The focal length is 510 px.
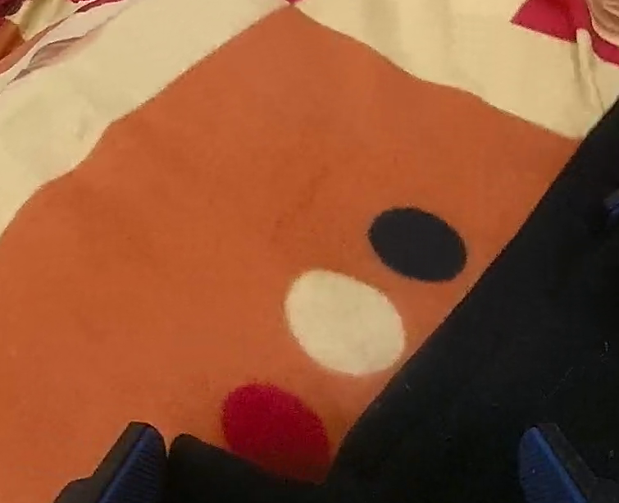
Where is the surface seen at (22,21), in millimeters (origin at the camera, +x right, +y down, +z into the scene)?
(-380, -308, 539)

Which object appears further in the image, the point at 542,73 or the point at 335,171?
the point at 542,73

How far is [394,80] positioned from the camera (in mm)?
219

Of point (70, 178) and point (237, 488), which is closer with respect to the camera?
point (237, 488)

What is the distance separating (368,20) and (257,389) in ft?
0.634

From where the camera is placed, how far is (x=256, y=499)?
0.341ft

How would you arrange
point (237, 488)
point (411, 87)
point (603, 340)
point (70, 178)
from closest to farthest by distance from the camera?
point (237, 488) → point (603, 340) → point (70, 178) → point (411, 87)

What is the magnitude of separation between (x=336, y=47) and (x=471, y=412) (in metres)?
0.176

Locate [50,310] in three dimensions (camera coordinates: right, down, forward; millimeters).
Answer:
(-88, 18, 154)

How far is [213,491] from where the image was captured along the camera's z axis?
104mm

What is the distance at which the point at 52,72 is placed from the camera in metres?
0.193

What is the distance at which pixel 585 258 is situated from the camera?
0.141 m

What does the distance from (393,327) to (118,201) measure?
0.343 ft

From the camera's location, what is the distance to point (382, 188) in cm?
18.1

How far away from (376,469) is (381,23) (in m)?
0.215

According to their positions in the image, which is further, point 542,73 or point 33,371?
point 542,73

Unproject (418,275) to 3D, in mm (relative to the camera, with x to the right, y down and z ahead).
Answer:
(35, 7, 159)

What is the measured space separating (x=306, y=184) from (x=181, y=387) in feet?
0.271

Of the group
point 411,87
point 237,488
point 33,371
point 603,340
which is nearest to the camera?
point 237,488

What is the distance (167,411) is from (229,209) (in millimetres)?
70

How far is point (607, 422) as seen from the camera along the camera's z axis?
0.114m

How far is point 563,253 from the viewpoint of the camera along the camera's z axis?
14.4 centimetres

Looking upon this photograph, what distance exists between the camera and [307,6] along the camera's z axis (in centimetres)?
23.7
